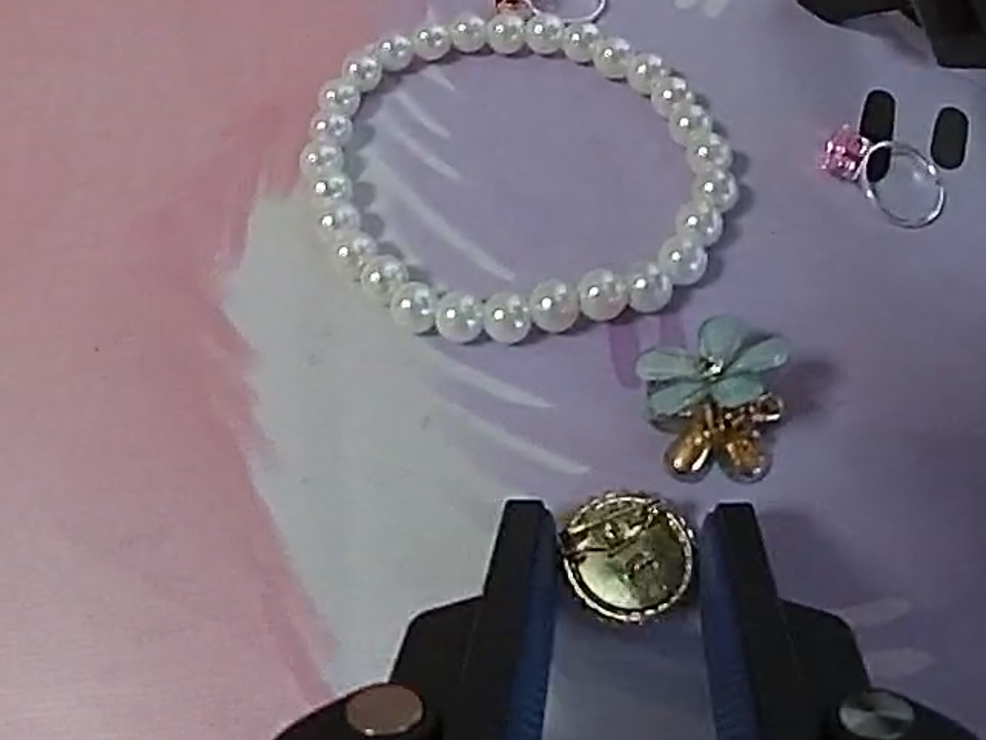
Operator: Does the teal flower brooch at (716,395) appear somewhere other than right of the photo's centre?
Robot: no
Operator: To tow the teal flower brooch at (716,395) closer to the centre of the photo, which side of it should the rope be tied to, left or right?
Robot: left
